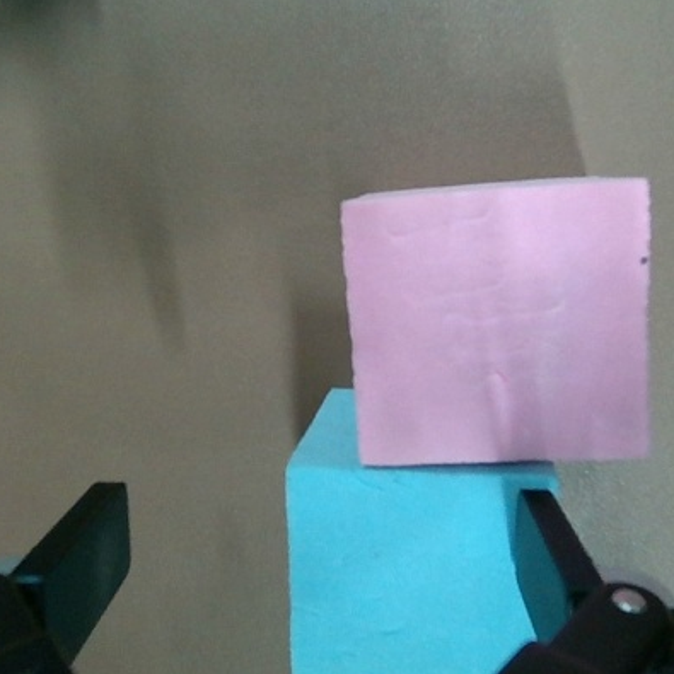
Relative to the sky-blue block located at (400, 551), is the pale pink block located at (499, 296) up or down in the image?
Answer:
Up
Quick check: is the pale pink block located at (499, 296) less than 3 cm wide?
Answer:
No
